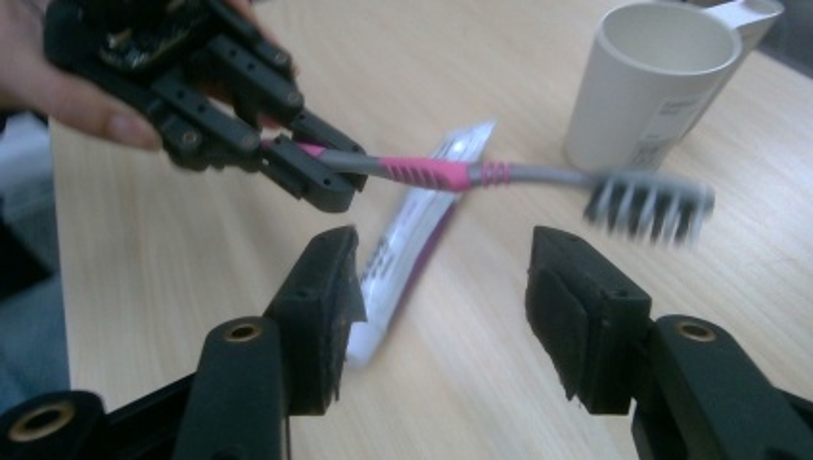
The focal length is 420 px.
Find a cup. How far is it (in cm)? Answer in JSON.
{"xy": [670, 50], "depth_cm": 26.6}
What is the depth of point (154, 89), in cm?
16.9
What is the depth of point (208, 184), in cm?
32.3
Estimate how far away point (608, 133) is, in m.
0.263
